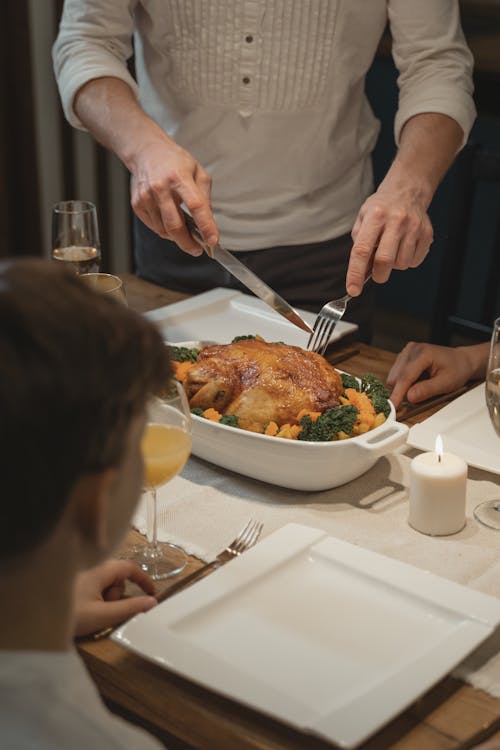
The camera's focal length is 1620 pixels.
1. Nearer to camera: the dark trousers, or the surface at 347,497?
surface at 347,497
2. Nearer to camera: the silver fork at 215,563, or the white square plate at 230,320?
silver fork
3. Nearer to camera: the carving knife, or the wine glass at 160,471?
wine glass
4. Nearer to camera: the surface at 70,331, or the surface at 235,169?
surface at 70,331
